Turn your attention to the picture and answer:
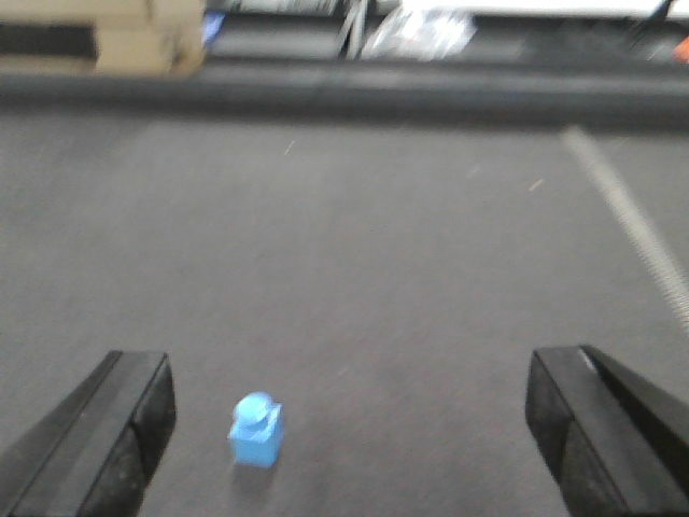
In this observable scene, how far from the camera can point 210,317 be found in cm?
58.8

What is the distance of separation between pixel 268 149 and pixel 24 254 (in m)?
0.411

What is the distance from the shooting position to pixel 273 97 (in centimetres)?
100.2

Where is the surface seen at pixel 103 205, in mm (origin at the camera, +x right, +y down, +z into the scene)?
(-346, -52, 778)

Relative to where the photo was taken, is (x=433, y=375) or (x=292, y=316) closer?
(x=433, y=375)

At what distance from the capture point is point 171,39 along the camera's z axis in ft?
3.444

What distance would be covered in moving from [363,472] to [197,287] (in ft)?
0.987

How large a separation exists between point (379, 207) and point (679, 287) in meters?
0.385

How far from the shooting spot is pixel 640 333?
0.575 m

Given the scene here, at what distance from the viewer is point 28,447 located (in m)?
0.085

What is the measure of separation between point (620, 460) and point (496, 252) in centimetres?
62.6

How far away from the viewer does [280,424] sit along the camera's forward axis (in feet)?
1.510

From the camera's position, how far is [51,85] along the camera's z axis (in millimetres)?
1016

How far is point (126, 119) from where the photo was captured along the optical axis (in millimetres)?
1039

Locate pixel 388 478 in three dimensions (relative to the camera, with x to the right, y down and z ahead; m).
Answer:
(0.036, 0.192, 0.434)

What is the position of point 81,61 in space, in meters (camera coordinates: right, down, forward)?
(-0.494, -0.339, 1.018)

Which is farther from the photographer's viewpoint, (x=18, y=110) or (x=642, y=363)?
(x=18, y=110)

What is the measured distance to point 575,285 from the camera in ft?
2.087

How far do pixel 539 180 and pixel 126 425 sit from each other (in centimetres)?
83.1

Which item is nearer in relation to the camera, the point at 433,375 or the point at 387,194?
the point at 433,375

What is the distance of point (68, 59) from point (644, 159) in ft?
3.431

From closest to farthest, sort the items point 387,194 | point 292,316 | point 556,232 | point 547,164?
1. point 292,316
2. point 556,232
3. point 387,194
4. point 547,164

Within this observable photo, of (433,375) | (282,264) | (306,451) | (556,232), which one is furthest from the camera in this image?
(556,232)
